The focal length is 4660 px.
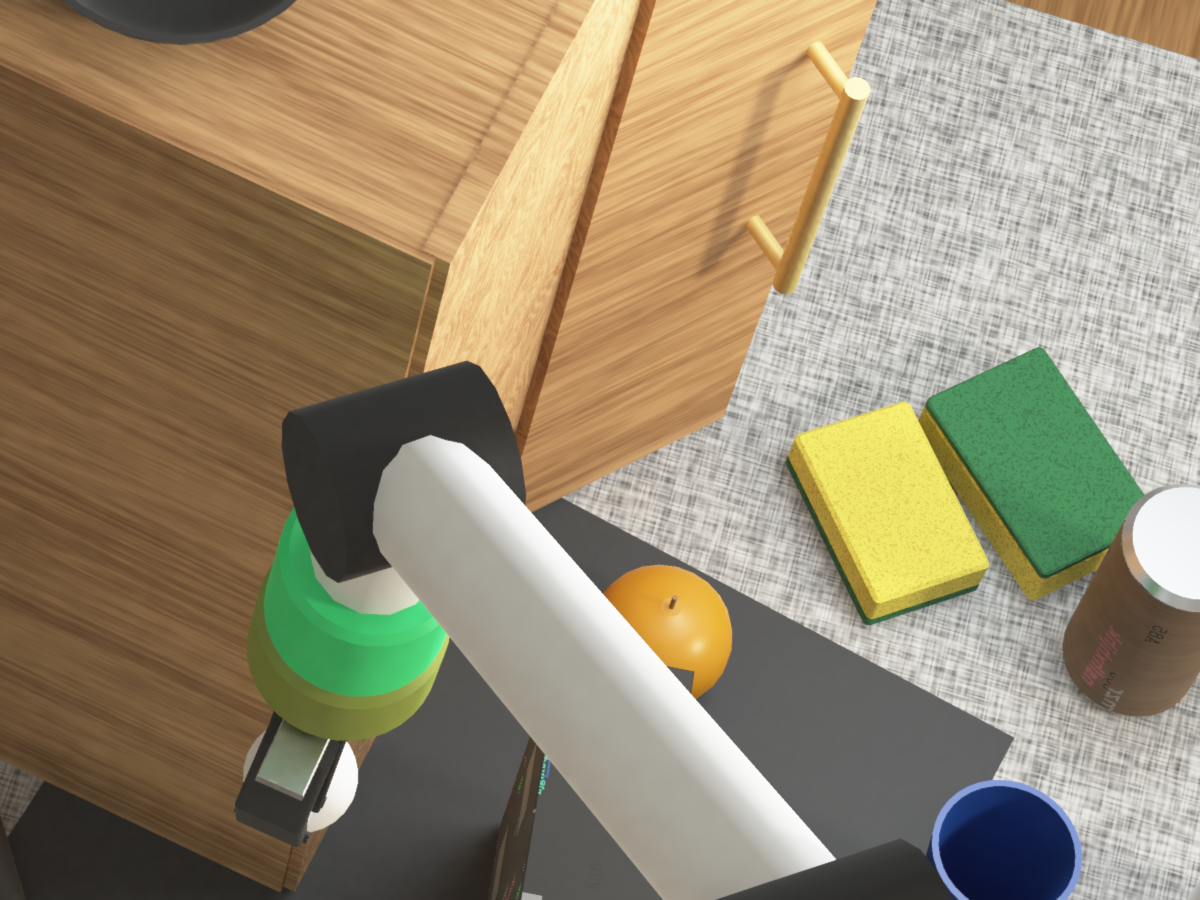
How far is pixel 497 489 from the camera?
1.439 m

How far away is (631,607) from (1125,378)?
12.57 inches

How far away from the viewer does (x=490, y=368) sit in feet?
6.302

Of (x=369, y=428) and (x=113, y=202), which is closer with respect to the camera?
(x=369, y=428)

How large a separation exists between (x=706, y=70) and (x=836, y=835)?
0.431 m

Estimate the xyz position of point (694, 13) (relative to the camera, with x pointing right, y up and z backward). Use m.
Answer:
(0.038, 0.174, -1.863)

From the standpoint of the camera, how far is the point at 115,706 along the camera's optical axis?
203.3 centimetres

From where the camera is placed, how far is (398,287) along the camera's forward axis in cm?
165.4

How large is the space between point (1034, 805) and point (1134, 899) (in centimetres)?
12.2

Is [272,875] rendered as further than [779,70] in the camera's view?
Yes

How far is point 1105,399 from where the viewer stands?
2.314 meters

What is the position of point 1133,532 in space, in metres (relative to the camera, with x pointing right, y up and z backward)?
(0.245, -0.038, -2.138)

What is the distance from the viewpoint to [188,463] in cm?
182.5

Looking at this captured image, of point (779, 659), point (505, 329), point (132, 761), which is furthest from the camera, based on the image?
point (779, 659)

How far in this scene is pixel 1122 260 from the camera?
92.73 inches

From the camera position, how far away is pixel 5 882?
2.087 meters

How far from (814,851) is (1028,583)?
0.989 m
